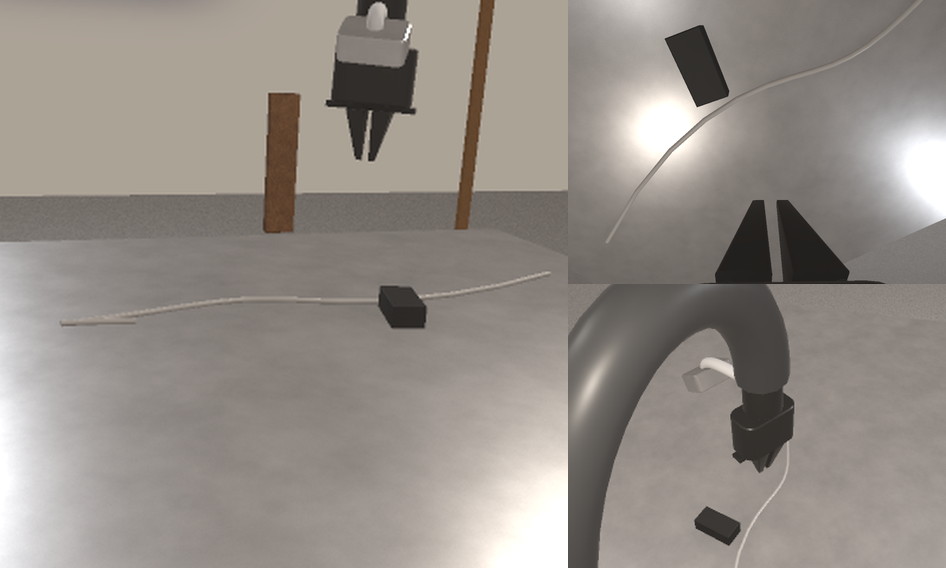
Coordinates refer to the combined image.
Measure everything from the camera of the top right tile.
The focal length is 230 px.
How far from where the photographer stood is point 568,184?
0.276 m

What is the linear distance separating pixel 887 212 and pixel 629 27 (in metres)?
0.372

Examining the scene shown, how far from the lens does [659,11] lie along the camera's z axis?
20.3 centimetres

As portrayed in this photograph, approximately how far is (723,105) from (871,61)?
154mm

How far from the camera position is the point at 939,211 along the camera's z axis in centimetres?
32.6

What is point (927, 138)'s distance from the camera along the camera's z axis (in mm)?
273

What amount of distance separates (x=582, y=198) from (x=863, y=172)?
0.345m

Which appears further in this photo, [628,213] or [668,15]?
[628,213]

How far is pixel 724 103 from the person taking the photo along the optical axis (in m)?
0.241

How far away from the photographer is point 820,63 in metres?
0.229

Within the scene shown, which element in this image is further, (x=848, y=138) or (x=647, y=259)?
(x=647, y=259)

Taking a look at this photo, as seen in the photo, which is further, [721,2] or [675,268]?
[675,268]

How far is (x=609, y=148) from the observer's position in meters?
0.257

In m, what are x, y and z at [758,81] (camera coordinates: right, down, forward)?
(0.001, -0.060, 0.233)

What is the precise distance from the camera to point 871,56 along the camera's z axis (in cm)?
22.8

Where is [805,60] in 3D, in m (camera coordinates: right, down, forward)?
(0.047, -0.079, 0.226)

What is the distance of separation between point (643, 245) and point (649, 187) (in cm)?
10.3

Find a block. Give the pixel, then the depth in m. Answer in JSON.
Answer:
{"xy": [698, 65], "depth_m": 0.202}
